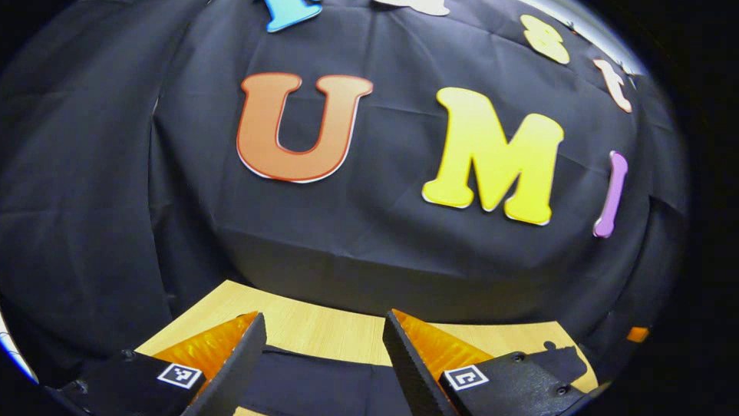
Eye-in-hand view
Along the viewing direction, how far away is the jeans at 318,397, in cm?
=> 27.2 centimeters.
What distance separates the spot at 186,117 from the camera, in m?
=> 0.449 meters.
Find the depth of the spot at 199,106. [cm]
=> 45.2 centimeters.
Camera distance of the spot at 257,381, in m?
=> 0.274 meters.
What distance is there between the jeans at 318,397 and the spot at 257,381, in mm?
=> 107 millimeters.
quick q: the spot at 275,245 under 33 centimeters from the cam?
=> No.
